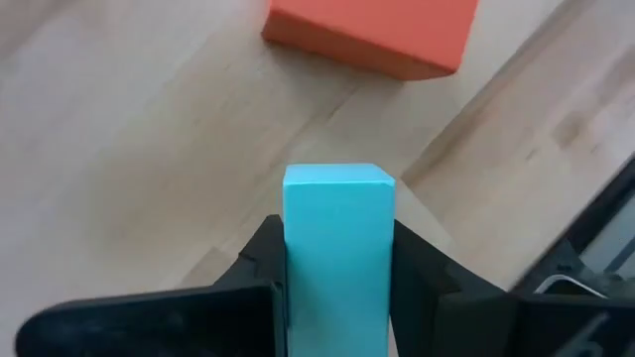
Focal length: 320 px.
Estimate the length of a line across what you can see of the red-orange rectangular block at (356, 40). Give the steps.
True size ≈ 6.6 cm
Edges: (266, 40), (466, 40)
Apparent size = 466 - 266 = 200 px
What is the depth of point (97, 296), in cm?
11.5
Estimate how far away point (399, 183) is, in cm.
13.8
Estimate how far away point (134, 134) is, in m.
0.108
